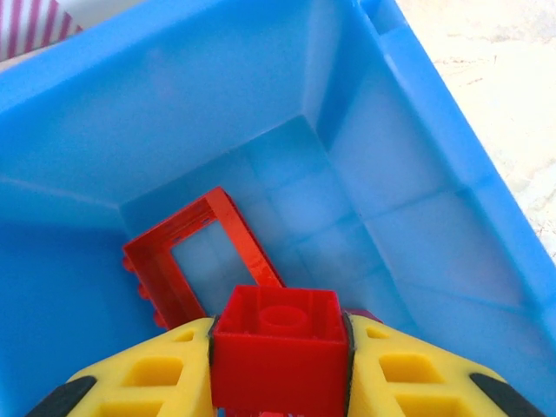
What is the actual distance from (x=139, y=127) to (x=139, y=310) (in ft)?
0.297

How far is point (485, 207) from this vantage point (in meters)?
0.089

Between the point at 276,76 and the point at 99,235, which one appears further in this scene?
the point at 99,235

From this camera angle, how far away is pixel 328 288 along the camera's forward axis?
0.192 metres

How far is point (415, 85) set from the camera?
9.4 cm

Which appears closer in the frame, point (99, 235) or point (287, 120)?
point (99, 235)

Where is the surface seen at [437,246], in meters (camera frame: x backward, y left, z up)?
(-0.124, -0.059, -0.013)

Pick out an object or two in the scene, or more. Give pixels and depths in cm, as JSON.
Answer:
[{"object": "red brick", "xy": [278, 369], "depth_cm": 7.4}, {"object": "blue bin", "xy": [417, 174], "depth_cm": 11.2}]

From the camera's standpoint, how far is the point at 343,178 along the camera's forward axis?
0.191m

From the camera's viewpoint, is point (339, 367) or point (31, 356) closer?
point (339, 367)

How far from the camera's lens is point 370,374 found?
6.3cm

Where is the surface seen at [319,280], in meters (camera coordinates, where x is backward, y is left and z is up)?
(-0.192, -0.026, -0.040)

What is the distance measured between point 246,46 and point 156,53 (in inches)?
1.22

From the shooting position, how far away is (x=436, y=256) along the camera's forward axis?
0.421 feet

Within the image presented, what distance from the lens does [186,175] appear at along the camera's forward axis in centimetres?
20.0

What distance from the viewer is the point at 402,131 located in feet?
0.351

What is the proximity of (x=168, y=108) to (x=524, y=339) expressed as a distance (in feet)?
0.452

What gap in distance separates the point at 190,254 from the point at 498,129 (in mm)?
195
